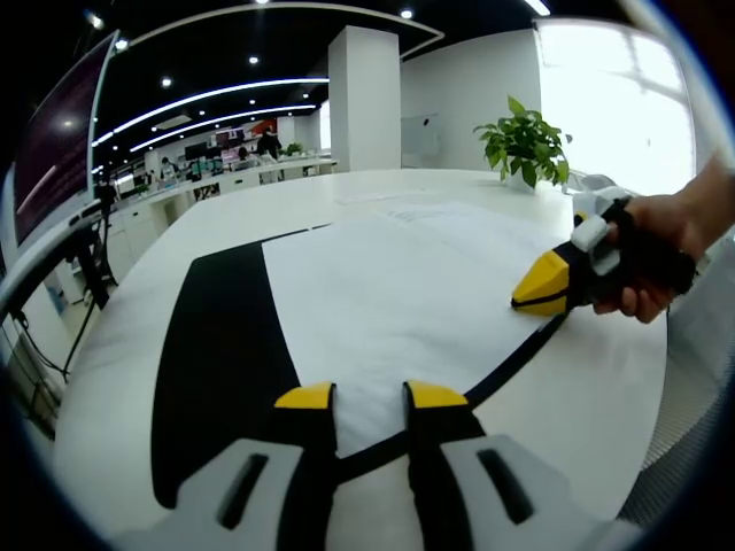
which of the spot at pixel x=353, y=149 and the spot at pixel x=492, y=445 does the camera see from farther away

the spot at pixel x=353, y=149

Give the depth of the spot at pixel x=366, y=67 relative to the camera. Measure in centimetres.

208.8 cm

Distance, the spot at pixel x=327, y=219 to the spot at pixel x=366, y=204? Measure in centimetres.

11.2 cm

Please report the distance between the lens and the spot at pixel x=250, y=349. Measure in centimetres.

14.8 cm

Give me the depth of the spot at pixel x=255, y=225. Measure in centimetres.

39.4 cm

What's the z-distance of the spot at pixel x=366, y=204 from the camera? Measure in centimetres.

46.9 cm

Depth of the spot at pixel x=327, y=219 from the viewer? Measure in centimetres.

39.0 cm

